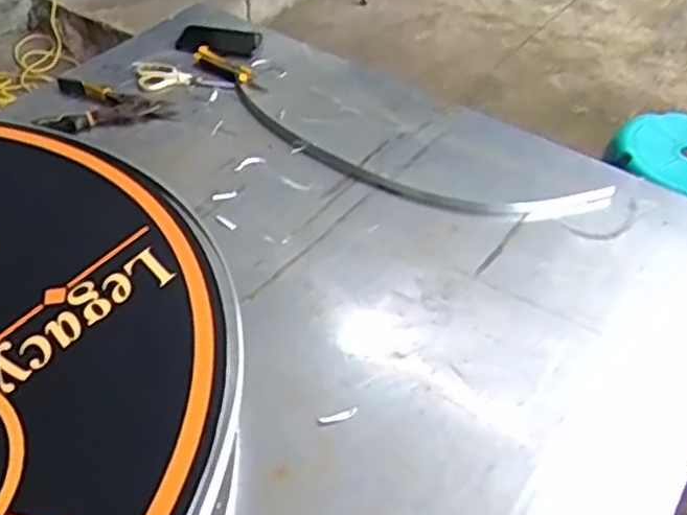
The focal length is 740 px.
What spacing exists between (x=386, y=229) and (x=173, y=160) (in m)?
0.408

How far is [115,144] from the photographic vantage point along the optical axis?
1313mm

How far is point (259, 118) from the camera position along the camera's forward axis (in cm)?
141.2

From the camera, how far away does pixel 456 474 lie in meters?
0.861

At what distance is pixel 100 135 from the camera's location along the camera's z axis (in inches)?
52.01

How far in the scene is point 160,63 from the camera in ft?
5.007

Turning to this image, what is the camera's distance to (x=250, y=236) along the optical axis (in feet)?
3.724

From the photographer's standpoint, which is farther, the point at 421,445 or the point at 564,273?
the point at 564,273

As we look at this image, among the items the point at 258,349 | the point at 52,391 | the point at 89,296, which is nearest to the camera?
the point at 52,391

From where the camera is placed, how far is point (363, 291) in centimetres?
106.6

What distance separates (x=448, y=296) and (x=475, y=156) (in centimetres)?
33.9

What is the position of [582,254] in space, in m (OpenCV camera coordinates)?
(0.367, -0.005, 1.127)

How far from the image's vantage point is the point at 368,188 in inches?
47.54

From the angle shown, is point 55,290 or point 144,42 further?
point 144,42

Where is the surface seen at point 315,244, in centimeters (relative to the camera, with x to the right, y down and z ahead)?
(-4.4, -1.9, 113.7)

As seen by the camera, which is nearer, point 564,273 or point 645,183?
point 564,273

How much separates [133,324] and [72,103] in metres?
0.754

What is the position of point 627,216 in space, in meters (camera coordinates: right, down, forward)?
(0.460, -0.066, 1.189)

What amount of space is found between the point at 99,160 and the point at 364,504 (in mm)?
562

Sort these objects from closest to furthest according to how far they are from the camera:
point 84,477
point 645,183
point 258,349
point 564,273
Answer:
point 84,477 < point 258,349 < point 564,273 < point 645,183

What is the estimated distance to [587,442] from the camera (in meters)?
0.894

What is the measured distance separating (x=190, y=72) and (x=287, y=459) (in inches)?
37.25

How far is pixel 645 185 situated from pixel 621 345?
1.249 ft
